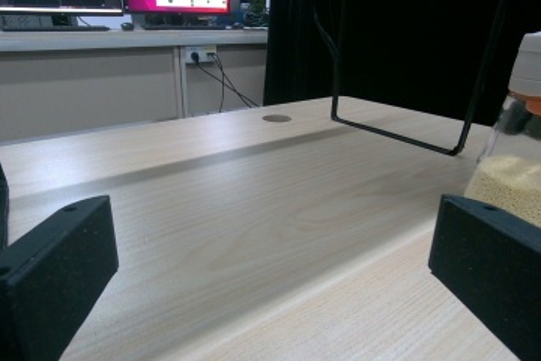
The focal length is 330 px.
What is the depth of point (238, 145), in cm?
46.0
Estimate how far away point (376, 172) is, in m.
0.377
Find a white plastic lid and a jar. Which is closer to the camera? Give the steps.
White plastic lid: pixel (538, 69), depth ≈ 23.2 cm
Jar: pixel (516, 182), depth ≈ 25.6 cm
Compare the depths: 23.2 < 25.6
Closer: white plastic lid
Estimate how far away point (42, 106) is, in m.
1.419
